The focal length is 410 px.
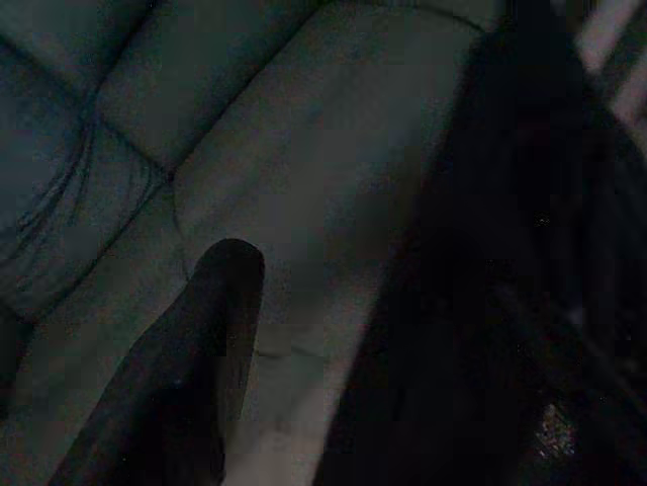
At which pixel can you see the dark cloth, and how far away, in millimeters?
(504,305), 74 millimeters

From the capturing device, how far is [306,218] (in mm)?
543

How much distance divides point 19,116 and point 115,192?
217 millimetres

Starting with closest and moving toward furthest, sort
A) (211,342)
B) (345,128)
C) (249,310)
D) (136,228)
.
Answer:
(211,342) < (249,310) < (345,128) < (136,228)

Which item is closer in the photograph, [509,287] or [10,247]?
[509,287]

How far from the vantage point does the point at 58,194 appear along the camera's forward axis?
85.4 cm

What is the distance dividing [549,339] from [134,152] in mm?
963

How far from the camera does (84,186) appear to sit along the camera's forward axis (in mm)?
867

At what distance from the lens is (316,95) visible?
63.4 centimetres

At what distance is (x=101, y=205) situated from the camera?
87.6 cm

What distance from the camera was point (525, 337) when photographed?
66 millimetres

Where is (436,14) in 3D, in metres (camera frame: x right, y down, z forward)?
(0.139, -0.291, 0.516)

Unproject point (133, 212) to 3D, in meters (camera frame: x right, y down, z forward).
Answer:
(-0.422, -0.070, 0.894)

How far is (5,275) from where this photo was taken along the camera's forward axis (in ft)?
2.871

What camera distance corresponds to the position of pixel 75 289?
0.888 metres

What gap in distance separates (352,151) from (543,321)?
1.590ft

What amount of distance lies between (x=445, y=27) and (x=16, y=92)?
796mm
